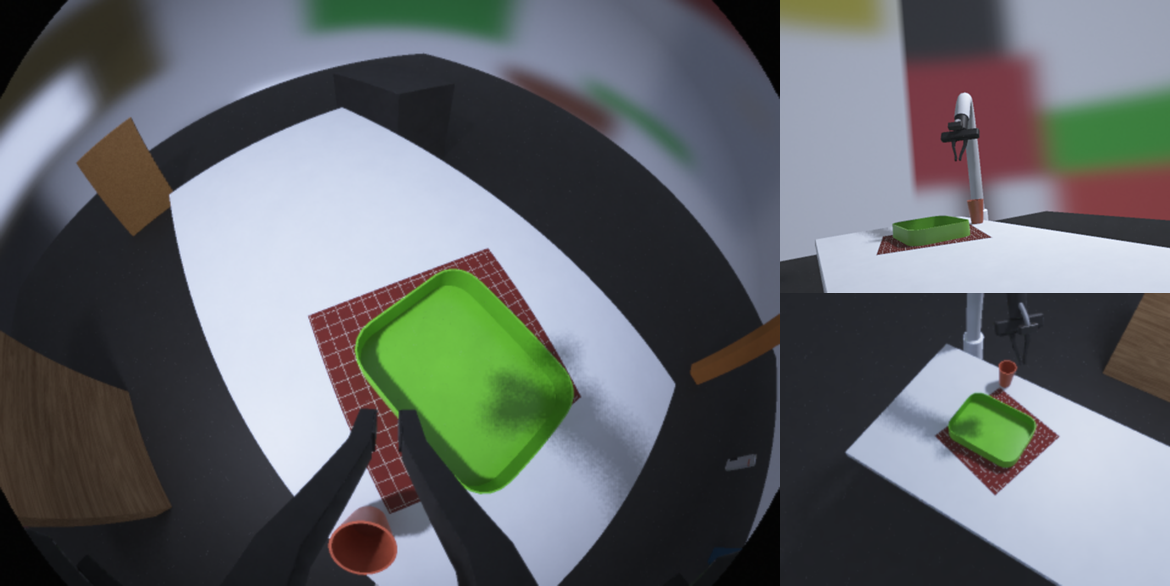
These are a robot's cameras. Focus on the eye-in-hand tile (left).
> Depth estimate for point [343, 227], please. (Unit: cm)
Approx. 50.3 centimeters
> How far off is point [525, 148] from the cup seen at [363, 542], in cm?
Approx. 282.4 centimeters
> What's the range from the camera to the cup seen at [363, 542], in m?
Approx. 0.235 meters
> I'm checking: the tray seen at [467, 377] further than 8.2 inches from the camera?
Yes
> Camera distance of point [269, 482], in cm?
Approx. 87.6 centimeters
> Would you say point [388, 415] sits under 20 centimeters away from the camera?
No
